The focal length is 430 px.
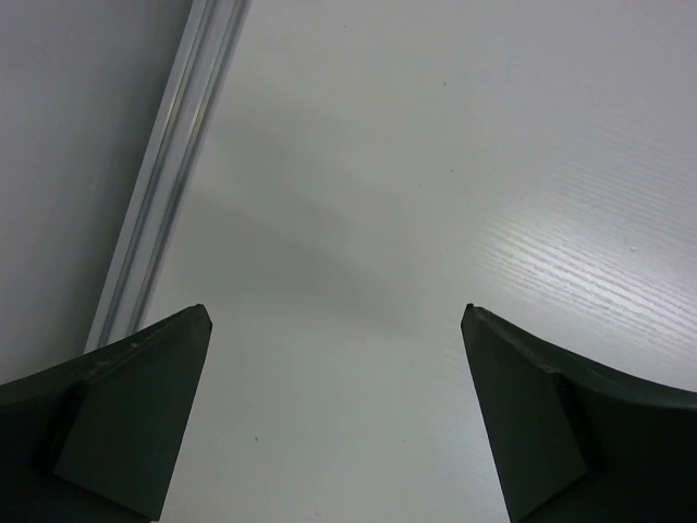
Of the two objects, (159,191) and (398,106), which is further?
(159,191)

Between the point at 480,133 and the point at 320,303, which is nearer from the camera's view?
the point at 480,133

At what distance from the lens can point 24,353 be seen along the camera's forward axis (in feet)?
1.22

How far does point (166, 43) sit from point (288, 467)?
0.35m

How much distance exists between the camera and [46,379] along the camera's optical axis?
0.08 metres

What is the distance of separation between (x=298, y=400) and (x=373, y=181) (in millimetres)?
158

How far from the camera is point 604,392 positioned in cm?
7.0

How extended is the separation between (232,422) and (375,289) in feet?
0.47

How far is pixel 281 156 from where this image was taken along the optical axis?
0.28 m

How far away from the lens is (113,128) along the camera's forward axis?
35.0 centimetres

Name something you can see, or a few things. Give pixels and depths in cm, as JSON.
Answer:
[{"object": "edge rail", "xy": [163, 185], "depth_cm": 31.7}]

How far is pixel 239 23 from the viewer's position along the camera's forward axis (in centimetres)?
27.9

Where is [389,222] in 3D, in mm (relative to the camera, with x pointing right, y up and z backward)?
(23, 25, -273)

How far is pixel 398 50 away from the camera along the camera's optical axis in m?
0.26

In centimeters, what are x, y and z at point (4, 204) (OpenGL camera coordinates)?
(-24.6, 4.1, -29.9)

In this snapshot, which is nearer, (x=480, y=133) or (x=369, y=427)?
(x=480, y=133)

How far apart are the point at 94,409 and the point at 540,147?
25.5cm

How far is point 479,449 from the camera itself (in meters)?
0.28
